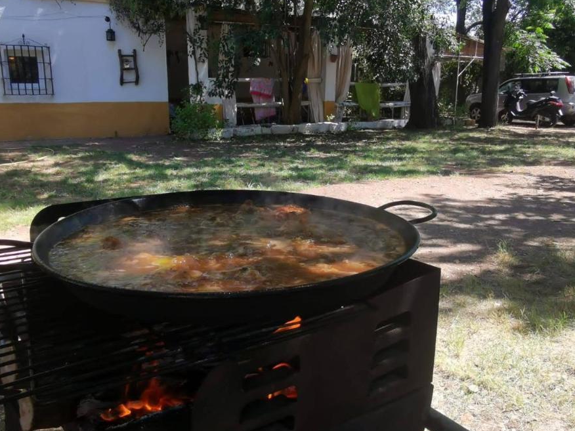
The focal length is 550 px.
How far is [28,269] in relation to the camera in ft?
6.15

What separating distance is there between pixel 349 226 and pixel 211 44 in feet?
37.0

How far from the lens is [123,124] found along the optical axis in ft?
42.0

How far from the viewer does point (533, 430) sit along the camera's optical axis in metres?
2.47

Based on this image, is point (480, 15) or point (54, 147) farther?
point (480, 15)

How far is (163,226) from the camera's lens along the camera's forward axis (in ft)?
7.60

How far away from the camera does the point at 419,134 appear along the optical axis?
49.6ft

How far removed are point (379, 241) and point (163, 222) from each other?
0.93 meters

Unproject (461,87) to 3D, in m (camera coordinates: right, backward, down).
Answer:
(7.07, -22.45, -5.21)

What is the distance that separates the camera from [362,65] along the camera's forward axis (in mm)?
15773

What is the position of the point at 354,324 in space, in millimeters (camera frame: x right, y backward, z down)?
(205, -1687, 336)

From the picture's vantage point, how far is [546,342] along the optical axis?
10.4 feet

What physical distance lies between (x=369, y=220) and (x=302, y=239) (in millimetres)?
395

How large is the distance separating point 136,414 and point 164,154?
8909 millimetres

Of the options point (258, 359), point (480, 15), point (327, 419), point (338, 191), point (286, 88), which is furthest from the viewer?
point (480, 15)

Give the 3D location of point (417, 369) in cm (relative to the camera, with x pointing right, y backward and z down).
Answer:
(47, -198, 56)

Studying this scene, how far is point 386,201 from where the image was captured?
22.1 feet

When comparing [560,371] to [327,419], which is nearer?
[327,419]

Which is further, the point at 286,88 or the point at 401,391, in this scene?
the point at 286,88

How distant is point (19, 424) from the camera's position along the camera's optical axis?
68.2 inches

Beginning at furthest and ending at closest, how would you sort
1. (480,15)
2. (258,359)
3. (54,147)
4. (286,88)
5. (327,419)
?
(480,15) → (286,88) → (54,147) → (327,419) → (258,359)

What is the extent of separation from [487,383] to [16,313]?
2.25m

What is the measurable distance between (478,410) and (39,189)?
6.10 m
